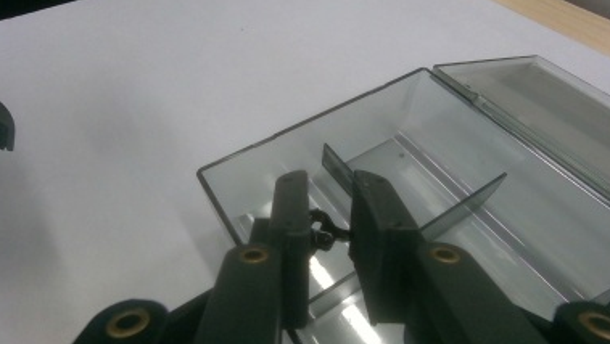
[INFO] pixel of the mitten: Not visible.
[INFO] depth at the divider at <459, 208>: 15 cm.
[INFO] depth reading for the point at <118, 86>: 24 cm.
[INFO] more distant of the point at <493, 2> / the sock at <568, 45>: Not in the image.
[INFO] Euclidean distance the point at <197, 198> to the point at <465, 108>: 14 cm.
